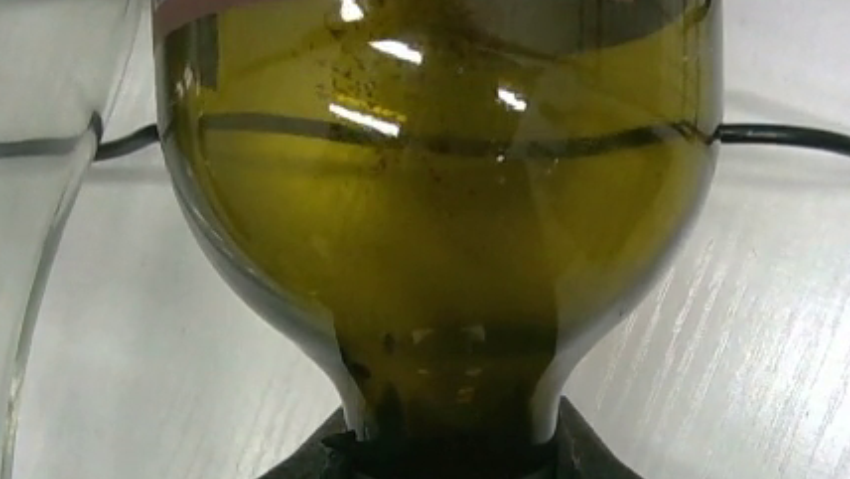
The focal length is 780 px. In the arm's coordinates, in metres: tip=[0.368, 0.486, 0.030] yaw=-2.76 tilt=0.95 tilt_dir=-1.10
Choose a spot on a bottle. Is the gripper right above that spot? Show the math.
Bottle: at (439, 108)
Spot straight below the gripper: (463, 415)
Gap right in the picture: about 0.009 m (measured parallel to the ground, though from here the point appears left of the landing spot)
Gap up in the picture: about 0.034 m
Picture right, in the arm's axes = (cos(yaw), sin(yaw)) = (cos(-2.76), sin(-2.76)) = (-0.928, -0.372)
Picture up, in the arm's axes = (-sin(yaw), cos(yaw)) = (0.372, -0.928)
Move = gap right * picture right + gap up * picture up = 0.009 * (-0.928, -0.372) + 0.034 * (0.372, -0.928) = (0.004, -0.035) m
Target = tip + move = (0.368, 0.486) + (0.004, -0.035) = (0.372, 0.451) m
Length of the move = sqrt(0.004^2 + (-0.035)^2) = 0.035 m
Lined up (within 0.02 m)? 0.035 >= 0.02, so no
